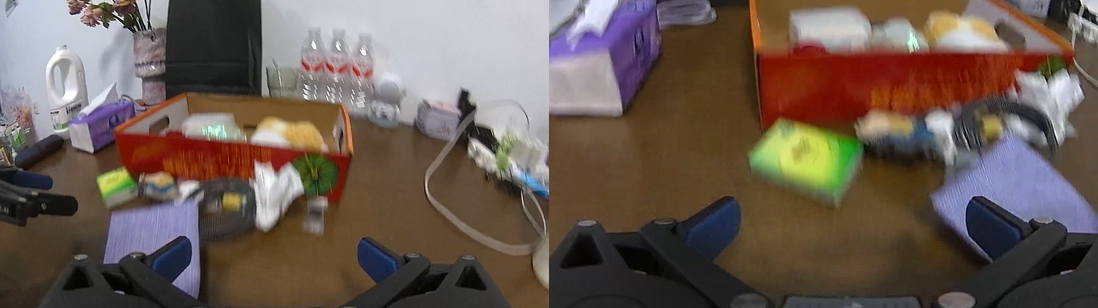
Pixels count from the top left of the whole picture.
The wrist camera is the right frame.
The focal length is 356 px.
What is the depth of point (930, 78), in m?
0.29
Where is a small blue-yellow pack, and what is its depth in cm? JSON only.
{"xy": [898, 132], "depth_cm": 26.9}
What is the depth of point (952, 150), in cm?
27.2
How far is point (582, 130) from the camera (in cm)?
25.7
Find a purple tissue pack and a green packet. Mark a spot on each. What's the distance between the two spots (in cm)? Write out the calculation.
Purple tissue pack: at (601, 60), depth ≈ 24.8 cm
Green packet: at (808, 160), depth ≈ 23.3 cm
Difference across the image ≈ 20.3 cm
Depth difference = 24.8 - 23.3 = 1.5 cm
Straight-line distance = √(difference across the image² + depth difference²) = √(20.3² + 1.5²) = 20.4 cm
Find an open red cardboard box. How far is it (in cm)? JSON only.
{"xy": [903, 83], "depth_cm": 28.8}
